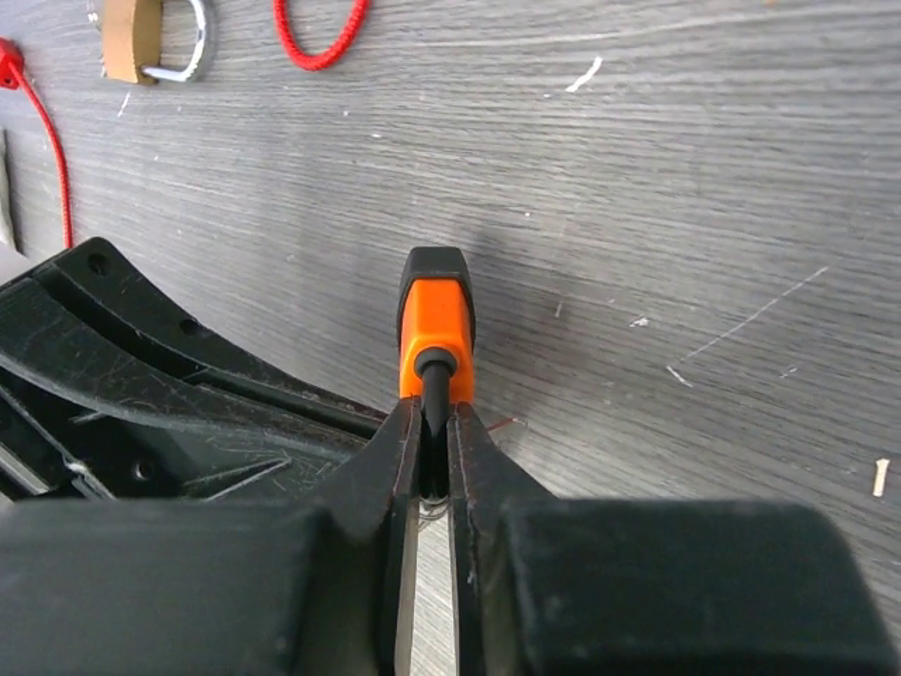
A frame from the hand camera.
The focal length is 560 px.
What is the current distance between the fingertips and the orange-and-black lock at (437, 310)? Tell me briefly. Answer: The orange-and-black lock at (437, 310) is located 27 millimetres from the end effector's fingertips.
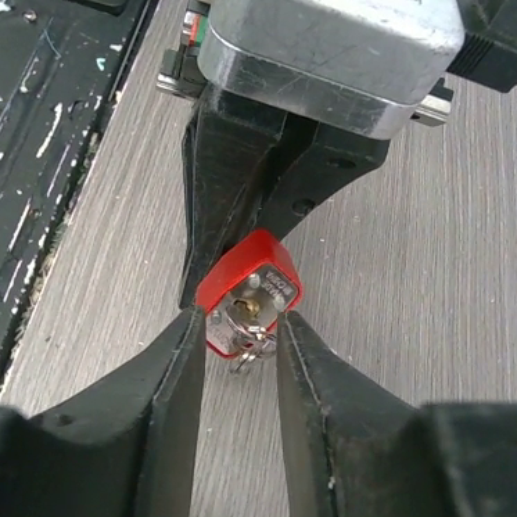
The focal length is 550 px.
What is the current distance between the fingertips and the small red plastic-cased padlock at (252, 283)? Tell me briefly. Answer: The small red plastic-cased padlock at (252, 283) is located 15 millimetres from the end effector's fingertips.
